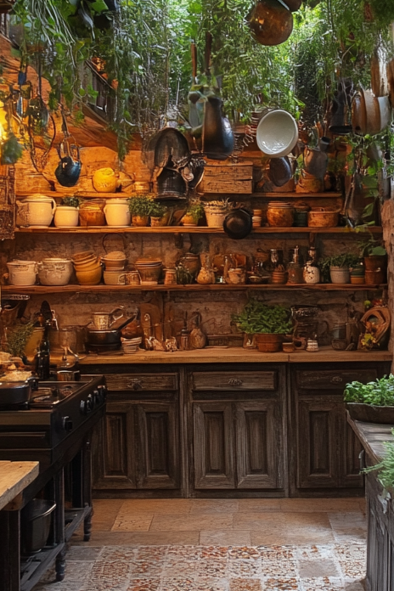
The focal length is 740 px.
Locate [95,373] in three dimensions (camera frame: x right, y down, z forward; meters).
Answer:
(-0.75, 0.58, 5.53)

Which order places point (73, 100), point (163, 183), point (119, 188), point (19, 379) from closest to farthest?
1. point (73, 100)
2. point (19, 379)
3. point (163, 183)
4. point (119, 188)

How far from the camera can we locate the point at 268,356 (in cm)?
545

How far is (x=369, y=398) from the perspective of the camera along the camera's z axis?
347 cm

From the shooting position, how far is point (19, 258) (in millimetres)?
6172

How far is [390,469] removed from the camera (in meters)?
2.49

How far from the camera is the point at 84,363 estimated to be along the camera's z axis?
18.1 ft

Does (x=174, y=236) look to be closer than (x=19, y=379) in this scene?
No

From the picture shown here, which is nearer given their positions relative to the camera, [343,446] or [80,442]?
[80,442]

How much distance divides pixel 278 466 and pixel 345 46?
3.11 meters

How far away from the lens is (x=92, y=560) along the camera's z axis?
444cm

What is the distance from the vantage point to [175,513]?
5.24 meters

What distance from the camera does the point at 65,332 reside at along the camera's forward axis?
6130 mm

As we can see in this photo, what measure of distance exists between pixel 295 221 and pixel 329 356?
3.86 ft

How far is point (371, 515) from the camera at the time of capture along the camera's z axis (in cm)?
359

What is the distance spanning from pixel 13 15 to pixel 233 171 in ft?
10.9

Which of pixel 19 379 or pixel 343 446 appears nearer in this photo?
pixel 19 379

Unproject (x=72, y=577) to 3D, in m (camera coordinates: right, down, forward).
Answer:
(-0.70, 1.59, 4.22)

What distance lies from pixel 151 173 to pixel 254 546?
3.07 m

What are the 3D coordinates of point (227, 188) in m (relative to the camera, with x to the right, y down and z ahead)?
(0.25, -0.86, 5.91)

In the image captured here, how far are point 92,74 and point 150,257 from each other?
269 cm

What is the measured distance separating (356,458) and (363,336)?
900 millimetres

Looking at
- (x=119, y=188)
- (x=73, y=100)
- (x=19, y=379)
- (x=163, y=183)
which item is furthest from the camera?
(x=119, y=188)
